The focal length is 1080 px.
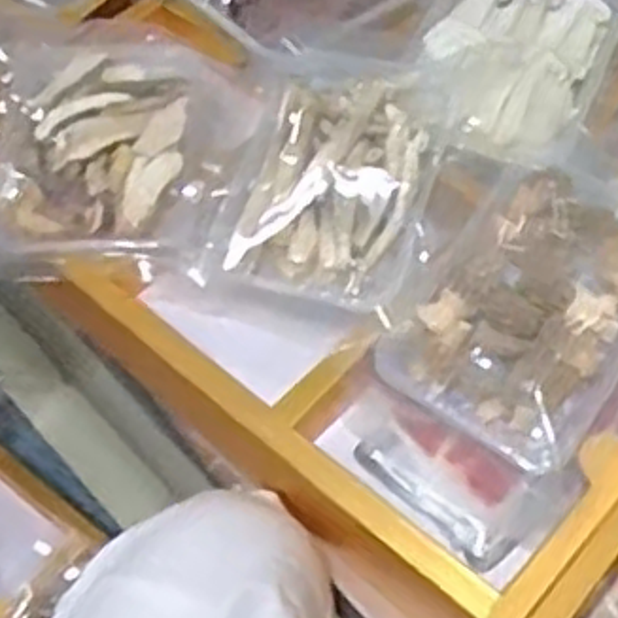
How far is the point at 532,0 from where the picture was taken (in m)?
0.683

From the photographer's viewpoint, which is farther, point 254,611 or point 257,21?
point 257,21

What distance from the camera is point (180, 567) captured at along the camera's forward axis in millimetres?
527

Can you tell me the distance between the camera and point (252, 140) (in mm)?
624

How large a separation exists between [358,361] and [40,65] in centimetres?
28.0

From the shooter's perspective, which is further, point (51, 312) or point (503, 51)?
point (51, 312)

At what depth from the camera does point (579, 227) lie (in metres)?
0.575

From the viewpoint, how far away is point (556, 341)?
542mm

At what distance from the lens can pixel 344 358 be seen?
22.72 inches

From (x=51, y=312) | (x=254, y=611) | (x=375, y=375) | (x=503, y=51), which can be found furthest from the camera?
(x=51, y=312)

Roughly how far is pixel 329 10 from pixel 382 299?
8.80 inches

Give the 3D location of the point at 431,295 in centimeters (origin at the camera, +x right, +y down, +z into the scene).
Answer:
(6.5, -0.7, 56.6)

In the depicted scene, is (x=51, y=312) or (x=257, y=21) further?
(x=51, y=312)

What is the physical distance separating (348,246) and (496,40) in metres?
0.181

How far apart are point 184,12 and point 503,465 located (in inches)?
15.12

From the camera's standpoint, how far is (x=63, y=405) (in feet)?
3.492

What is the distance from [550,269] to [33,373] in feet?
2.067

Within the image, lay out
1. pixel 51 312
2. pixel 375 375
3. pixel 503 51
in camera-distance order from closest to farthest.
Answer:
pixel 375 375 < pixel 503 51 < pixel 51 312

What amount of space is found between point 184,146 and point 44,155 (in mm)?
81

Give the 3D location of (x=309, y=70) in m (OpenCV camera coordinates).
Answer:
(0.000, -0.144, 0.651)

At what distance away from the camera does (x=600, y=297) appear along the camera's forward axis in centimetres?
55.4

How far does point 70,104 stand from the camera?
65.7 cm

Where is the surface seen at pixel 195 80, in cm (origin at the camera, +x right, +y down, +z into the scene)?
(-7.0, -14.1, 66.9)
